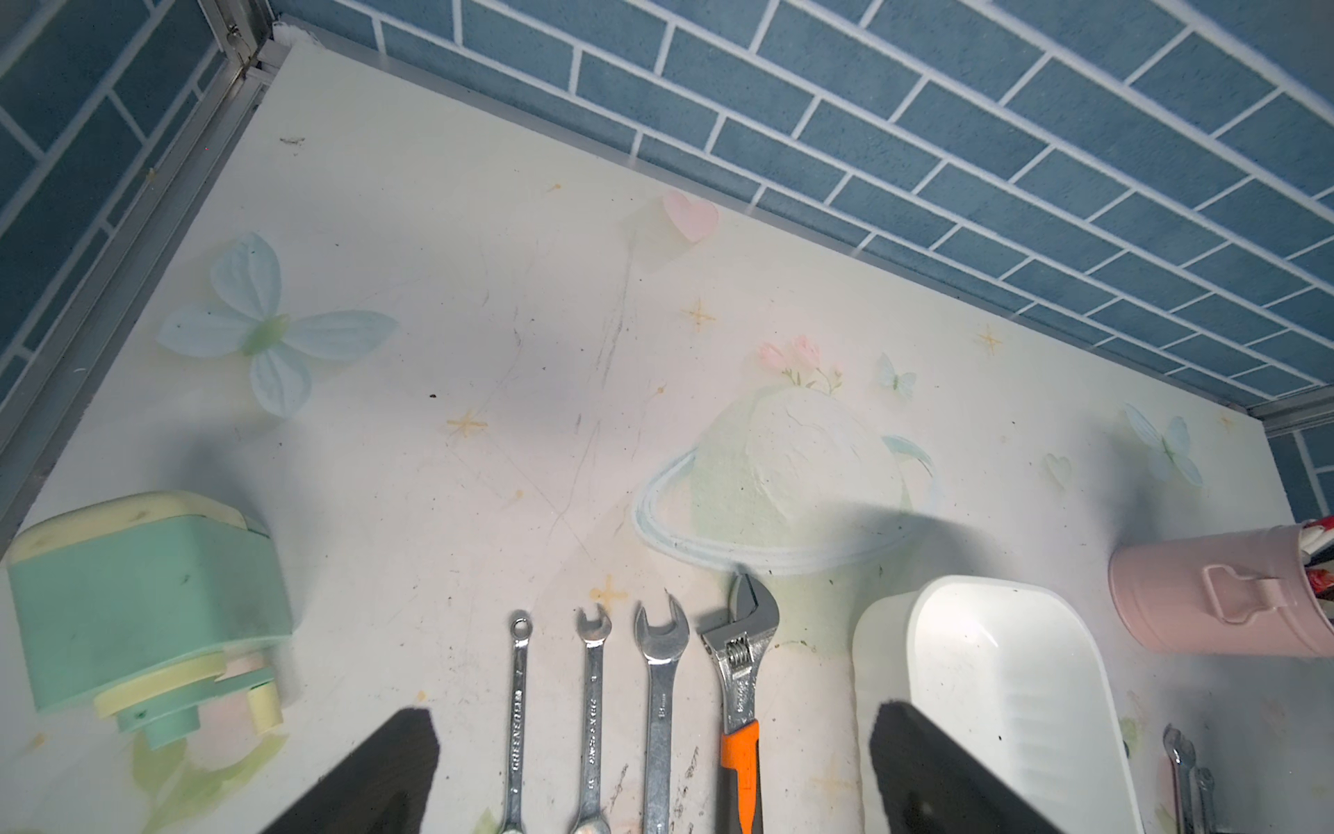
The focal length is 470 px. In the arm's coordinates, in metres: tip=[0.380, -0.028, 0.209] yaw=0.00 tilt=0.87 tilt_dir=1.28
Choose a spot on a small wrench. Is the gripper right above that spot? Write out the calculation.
Small wrench: at (521, 627)
Spot straight below the gripper: (543, 657)
Gap right in the picture ≈ -0.014 m
Gap up in the picture ≈ 0.015 m
Picture right, in the arm's axes = (cos(yaw), sin(yaw)) = (cos(0.00), sin(0.00)) = (1.000, 0.000)
Picture up, in the arm's axes = (-sin(yaw), cos(yaw)) = (0.000, 1.000)
Move = gap right × picture right + gap up × picture up = -0.014 × (1.000, 0.000) + 0.015 × (0.000, 1.000) = (-0.014, 0.015) m
Goal = tip + move = (0.380, -0.028) + (-0.014, 0.015) = (0.366, -0.013) m
Length of the move = √((-0.014)² + 0.015²) = 0.021 m
Lined up (within 0.02 m)? 0.021 ≥ 0.02, so no
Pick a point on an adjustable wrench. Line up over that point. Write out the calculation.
Adjustable wrench: at (738, 641)
Spot straight below the gripper: (543, 657)
Gap right in the picture ≈ 0.121 m
Gap up in the picture ≈ 0.007 m
Picture right, in the arm's axes = (cos(yaw), sin(yaw)) = (cos(0.00), sin(0.00)) = (1.000, 0.000)
Picture up, in the arm's axes = (-sin(yaw), cos(yaw)) = (0.000, 1.000)
Move = gap right × picture right + gap up × picture up = 0.121 × (1.000, 0.000) + 0.007 × (0.000, 1.000) = (0.121, 0.007) m
Goal = tip + move = (0.380, -0.028) + (0.121, 0.007) = (0.501, -0.021) m
Length of the move = √(0.121² + 0.007²) = 0.121 m
Already lined up (within 0.02 m)? 0.121 ≥ 0.02, so no
